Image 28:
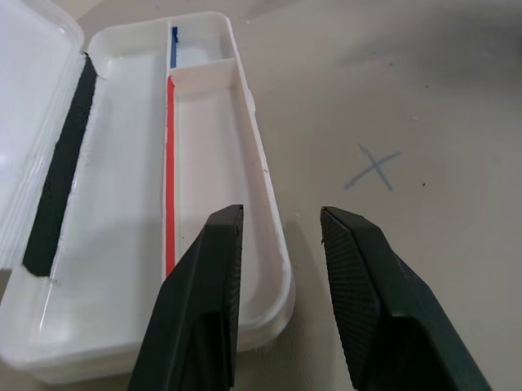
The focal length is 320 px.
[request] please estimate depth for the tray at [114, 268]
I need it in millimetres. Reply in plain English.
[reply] It's 121 mm away.
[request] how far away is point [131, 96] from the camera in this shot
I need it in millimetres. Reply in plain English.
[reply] Somewhere near 190 mm.
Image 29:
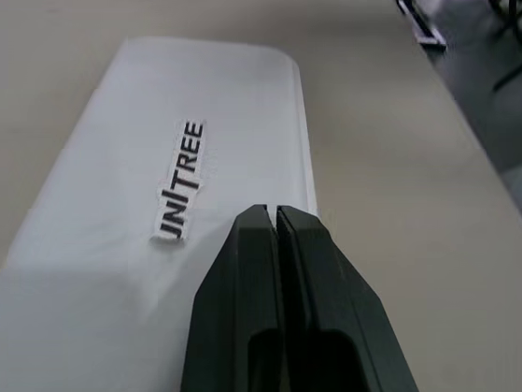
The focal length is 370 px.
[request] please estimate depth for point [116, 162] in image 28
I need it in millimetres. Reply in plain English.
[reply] 156 mm, roughly.
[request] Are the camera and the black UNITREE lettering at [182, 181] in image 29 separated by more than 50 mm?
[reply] Yes
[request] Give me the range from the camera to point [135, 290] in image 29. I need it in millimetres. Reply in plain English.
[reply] 89 mm from the camera.
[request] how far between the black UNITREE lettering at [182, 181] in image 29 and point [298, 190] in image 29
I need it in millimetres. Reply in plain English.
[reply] Straight line: 38 mm.
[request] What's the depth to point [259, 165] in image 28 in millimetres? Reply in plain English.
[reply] Somewhere near 131 mm.
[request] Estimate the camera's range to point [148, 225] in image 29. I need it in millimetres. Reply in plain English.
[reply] Somewhere near 101 mm.
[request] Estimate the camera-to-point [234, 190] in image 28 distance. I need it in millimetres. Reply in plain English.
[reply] Depth: 140 mm.
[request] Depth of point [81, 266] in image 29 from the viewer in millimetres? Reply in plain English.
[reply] Around 93 mm.
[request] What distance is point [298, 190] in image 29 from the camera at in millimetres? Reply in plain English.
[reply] Its depth is about 124 mm.
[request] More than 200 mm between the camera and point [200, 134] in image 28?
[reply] No
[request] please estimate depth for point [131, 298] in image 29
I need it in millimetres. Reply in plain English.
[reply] Estimated at 87 mm.
